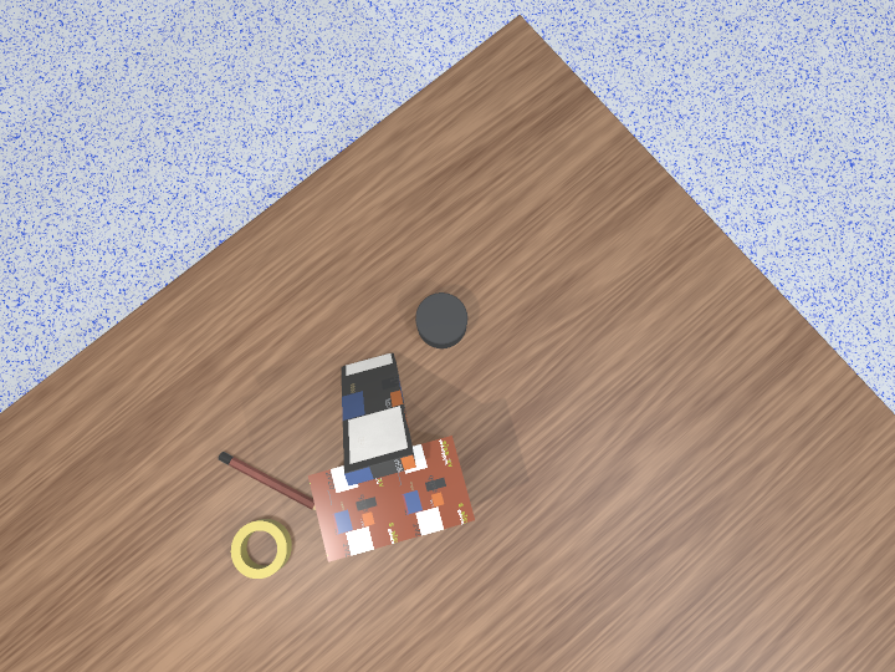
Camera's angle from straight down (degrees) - 10°
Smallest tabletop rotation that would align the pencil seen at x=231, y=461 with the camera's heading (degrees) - 62°
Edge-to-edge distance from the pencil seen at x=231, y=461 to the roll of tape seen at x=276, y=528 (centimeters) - 2 cm
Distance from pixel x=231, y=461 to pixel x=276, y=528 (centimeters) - 7 cm
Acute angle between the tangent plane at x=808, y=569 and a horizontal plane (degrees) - 0°
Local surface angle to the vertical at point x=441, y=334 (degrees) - 90°
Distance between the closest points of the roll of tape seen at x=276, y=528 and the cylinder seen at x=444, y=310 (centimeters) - 21 cm
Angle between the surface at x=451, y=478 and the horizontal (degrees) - 0°
